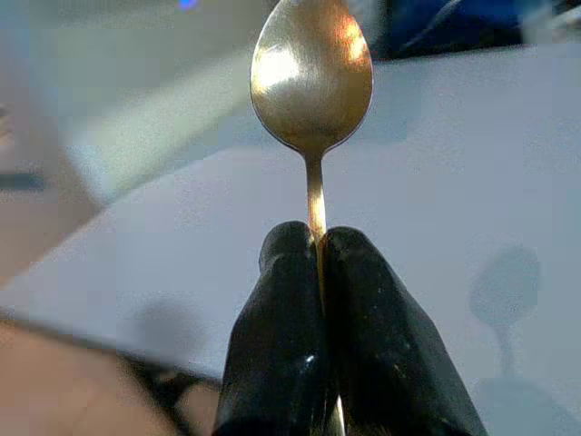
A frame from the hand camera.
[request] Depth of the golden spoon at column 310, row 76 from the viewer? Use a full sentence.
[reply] From where the picture was taken, the golden spoon at column 310, row 76 is about 5 inches away.
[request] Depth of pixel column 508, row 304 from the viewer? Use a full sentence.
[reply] From where the picture was taken, pixel column 508, row 304 is about 8 inches away.
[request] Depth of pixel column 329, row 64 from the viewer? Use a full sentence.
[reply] From where the picture was taken, pixel column 329, row 64 is about 5 inches away.
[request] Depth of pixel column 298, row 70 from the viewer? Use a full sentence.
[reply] From where the picture was taken, pixel column 298, row 70 is about 5 inches away.
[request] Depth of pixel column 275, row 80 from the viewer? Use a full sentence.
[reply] From where the picture was taken, pixel column 275, row 80 is about 5 inches away.
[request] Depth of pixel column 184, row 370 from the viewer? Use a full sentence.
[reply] From where the picture was taken, pixel column 184, row 370 is about 8 inches away.
